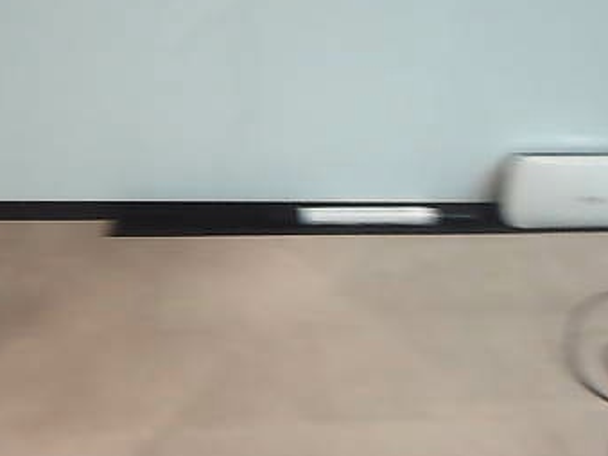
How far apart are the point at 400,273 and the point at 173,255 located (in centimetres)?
54.5

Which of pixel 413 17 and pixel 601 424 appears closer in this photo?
pixel 413 17

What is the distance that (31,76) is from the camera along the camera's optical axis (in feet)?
1.939

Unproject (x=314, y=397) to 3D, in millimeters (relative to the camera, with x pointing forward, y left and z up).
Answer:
(1517, -20, -315)

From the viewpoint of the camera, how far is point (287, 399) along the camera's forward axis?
1.509 meters

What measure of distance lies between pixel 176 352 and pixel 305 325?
0.908ft

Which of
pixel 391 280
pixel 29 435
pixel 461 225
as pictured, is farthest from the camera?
pixel 391 280

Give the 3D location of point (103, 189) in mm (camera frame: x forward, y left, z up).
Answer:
(640, 158, 30)

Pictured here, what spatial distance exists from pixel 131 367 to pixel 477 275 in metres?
0.833

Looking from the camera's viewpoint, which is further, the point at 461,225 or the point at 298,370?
the point at 298,370

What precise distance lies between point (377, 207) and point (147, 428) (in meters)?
0.909

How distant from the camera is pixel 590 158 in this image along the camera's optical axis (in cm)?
66.0

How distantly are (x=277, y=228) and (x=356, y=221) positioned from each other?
0.213 feet

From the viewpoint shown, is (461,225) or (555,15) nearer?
(555,15)

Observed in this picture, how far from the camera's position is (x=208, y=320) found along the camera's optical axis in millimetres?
1722

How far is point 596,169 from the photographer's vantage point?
656mm

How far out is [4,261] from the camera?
189.9 cm

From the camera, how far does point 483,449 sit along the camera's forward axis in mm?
1412

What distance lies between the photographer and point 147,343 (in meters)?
1.645

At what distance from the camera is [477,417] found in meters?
1.487

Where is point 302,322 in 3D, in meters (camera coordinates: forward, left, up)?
(1.728, 0.004, -0.200)

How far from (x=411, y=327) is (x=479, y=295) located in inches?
8.69

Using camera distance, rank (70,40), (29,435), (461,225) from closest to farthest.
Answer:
(70,40)
(461,225)
(29,435)
